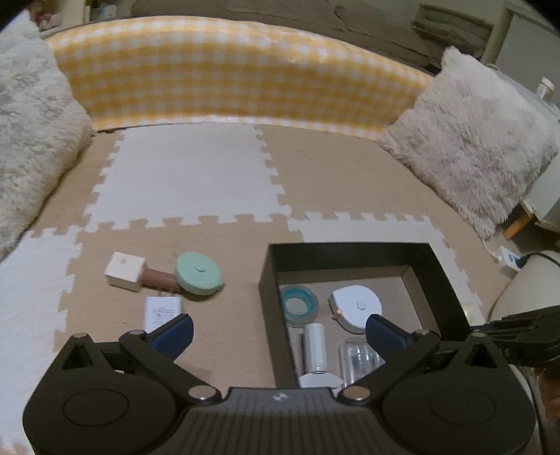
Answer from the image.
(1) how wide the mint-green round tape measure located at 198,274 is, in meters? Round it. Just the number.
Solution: 0.05
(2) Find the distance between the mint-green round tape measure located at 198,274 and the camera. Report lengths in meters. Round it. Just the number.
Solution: 0.25
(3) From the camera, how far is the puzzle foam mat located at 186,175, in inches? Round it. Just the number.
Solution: 15
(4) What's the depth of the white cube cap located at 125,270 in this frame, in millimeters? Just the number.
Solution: 235
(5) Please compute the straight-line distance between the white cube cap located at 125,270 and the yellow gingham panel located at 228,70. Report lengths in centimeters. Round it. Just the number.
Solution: 40
